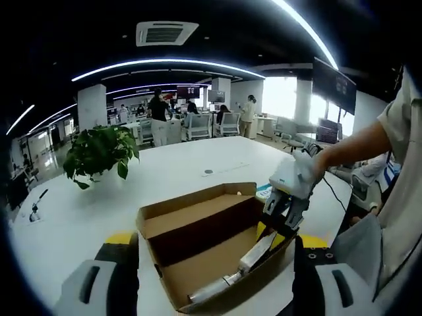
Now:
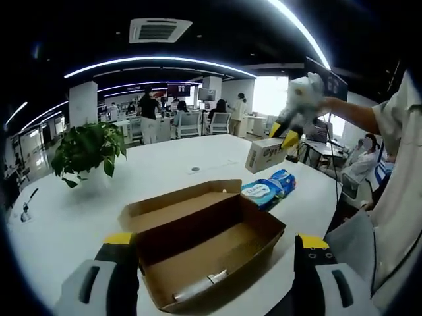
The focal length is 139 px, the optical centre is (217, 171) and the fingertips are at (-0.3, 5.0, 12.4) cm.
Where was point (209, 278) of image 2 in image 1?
[224, 279]
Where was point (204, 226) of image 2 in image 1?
[219, 228]
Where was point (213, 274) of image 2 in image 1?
[229, 275]
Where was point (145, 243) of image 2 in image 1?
[160, 246]
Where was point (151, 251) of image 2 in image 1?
[167, 253]
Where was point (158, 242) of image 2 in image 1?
[174, 244]
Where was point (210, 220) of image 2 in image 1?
[225, 222]
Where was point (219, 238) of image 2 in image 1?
[234, 240]
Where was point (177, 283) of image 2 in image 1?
[192, 284]
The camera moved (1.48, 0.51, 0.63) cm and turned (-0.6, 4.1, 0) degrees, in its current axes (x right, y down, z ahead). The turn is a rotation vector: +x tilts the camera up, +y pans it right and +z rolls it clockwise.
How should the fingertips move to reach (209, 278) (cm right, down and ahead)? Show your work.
Same point in image 1: (224, 279)
Lens distortion: too large to triangulate
Depth ≈ 20.6 cm
Right of the camera ≈ -1.5 cm
Down from the camera ≈ 20.2 cm
From the fingertips = (right, down, depth) − fingertips = (-1.5, 20.2, 20.6) − (-0.3, 5.0, 12.4) = (-1.2, 15.2, 8.2) cm
Between the fingers? no
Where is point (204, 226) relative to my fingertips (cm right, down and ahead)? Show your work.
Same point in image 1: (219, 228)
Lens distortion: small
Corrected for the turn = (219, 228) rotated by (0.6, -4.1, 0) degrees = (209, 226)
Disparity in x = 209 − 204 = 5 px, too small to triangulate
Depth ≈ 32.0 cm
Right of the camera ≈ -3.3 cm
Down from the camera ≈ 13.2 cm
From the fingertips = (right, down, depth) − fingertips = (-3.3, 13.2, 32.0) − (-0.3, 5.0, 12.4) = (-3.0, 8.2, 19.6) cm
Between the fingers? no
